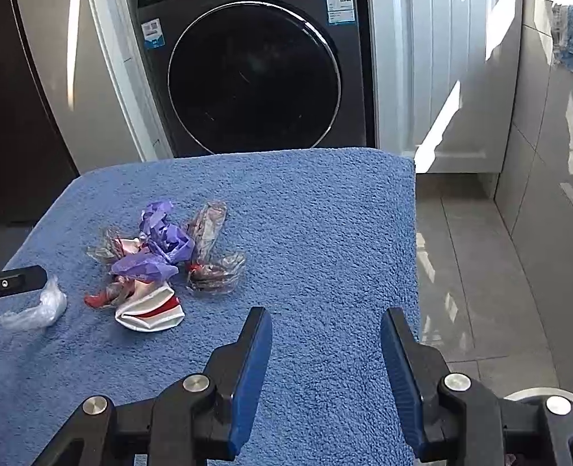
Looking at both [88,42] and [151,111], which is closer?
[88,42]

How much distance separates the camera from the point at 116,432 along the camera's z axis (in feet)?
0.217

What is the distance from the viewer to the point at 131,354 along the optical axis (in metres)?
0.289

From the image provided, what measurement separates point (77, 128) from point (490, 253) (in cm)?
134.9

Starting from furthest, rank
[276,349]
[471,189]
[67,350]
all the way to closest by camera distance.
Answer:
1. [471,189]
2. [67,350]
3. [276,349]

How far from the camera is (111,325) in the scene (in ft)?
1.044

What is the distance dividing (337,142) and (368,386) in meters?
0.798

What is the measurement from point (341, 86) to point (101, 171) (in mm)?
600

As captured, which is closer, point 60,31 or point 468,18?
point 468,18

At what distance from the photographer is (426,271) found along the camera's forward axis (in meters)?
0.877

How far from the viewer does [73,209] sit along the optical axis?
1.673 ft

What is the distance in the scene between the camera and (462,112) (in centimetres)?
83.9

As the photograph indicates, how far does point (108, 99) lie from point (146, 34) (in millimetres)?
217

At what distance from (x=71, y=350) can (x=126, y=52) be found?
2.936 feet

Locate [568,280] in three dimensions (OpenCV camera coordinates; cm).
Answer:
(59.7, 10.5, 56.0)

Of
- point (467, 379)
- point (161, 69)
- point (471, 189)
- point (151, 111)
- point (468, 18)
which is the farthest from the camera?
point (471, 189)

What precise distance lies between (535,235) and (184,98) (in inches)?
40.17

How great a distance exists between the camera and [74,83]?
0.852 m

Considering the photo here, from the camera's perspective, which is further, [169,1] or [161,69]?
[161,69]

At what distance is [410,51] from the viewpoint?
29.82 inches

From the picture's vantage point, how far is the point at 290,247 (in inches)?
13.87

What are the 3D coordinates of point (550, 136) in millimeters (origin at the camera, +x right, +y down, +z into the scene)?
(598, -225, 605)

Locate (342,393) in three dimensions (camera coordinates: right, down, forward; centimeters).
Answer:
(3.8, 11.7, 23.1)
